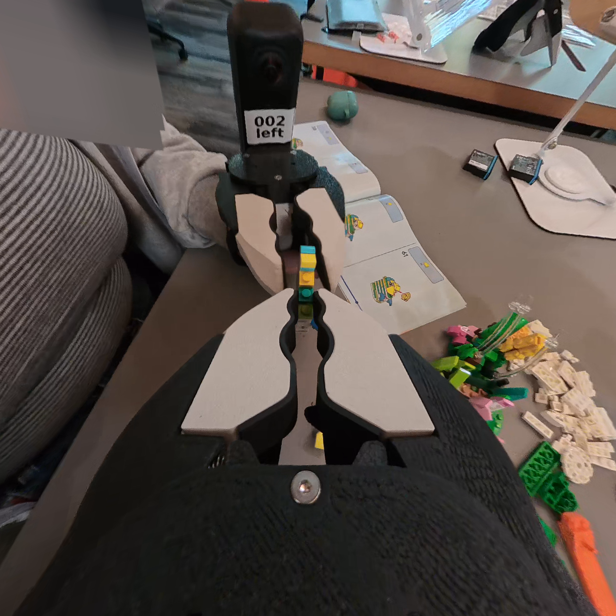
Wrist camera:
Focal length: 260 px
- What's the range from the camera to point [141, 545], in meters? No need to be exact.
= 0.04
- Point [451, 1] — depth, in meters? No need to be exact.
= 0.52
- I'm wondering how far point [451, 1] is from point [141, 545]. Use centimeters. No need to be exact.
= 87
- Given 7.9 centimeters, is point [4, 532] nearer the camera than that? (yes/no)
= No.
